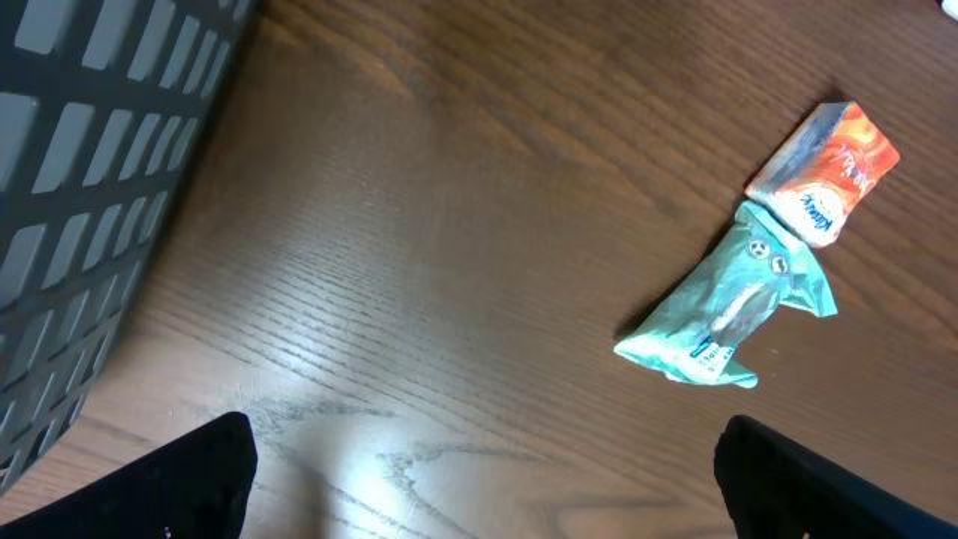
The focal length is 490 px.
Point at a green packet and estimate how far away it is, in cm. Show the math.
Pixel: (759, 271)
Endpoints: (679, 381), (802, 242)
Apparent size = √((802 - 679)² + (381 - 242)²) = 186 px
True size ≈ 11.1 cm
Distance = focal length · true size / apparent size = 490 · 11.1 / 186 = 29.2 cm
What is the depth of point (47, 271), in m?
0.17
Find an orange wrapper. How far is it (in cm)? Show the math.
Pixel: (836, 156)
Endpoints: (783, 223), (866, 118)
Apparent size = √((866 - 783)² + (223 - 118)²) = 134 px
True size ≈ 7.4 cm
Distance = focal length · true size / apparent size = 490 · 7.4 / 134 = 27.1 cm
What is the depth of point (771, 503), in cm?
7.8
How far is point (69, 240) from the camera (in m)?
0.18
